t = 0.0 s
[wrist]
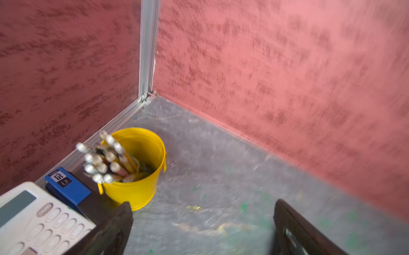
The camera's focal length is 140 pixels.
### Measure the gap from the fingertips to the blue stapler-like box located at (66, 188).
The gap from the gripper tips to the blue stapler-like box located at (66, 188) is around 9.9 inches.

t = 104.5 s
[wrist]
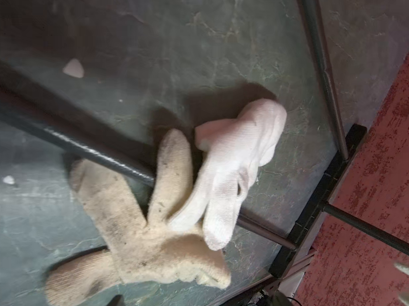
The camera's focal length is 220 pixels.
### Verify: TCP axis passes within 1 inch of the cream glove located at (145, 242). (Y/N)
N

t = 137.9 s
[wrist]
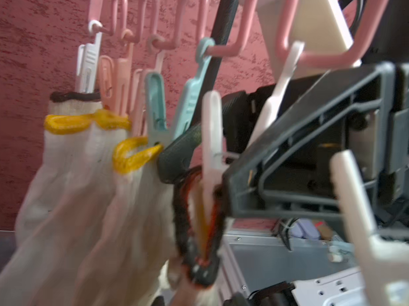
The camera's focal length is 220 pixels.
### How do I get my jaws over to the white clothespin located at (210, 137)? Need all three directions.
The move that takes the tool tip to the white clothespin located at (210, 137), in its own frame, is 0.2 inches right, 2.4 inches up and 1.0 inches forward.

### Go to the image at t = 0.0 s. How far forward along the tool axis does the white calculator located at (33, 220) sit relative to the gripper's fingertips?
The axial distance from the jaws to the white calculator located at (33, 220) is 2.3 inches.

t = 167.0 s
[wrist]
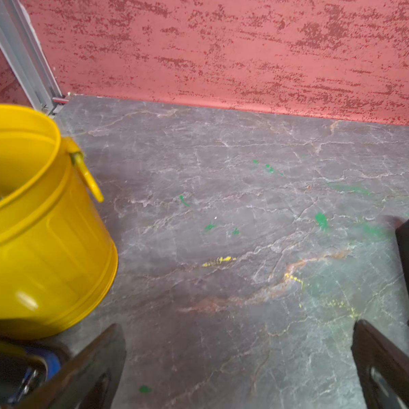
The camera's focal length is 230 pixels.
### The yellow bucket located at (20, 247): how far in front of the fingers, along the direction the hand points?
Moving straight along its axis, the tool tip reaches the level of the yellow bucket located at (20, 247) after 1.1 inches.

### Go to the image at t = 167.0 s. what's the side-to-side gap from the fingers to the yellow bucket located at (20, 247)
The horizontal offset in the image from the tool tip to the yellow bucket located at (20, 247) is 4.2 inches left.

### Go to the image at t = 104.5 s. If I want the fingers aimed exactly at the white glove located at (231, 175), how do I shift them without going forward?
You point straight at the white glove located at (231, 175) after moving 1.0 inches right and 0.3 inches up.

